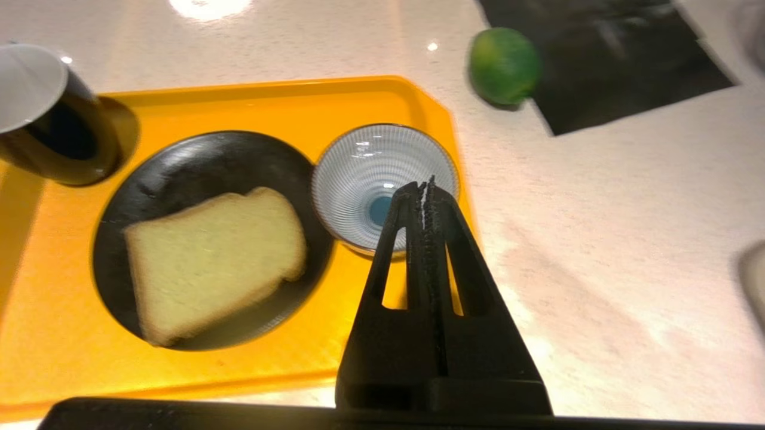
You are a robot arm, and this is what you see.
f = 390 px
Across, is the bread @ column 213, row 254 bigger than 200 millimeters? (Y/N) Answer: N.
Which is closer to the camera if you compare the black plate @ column 227, row 162 and the bread @ column 213, row 254? Answer: The bread.
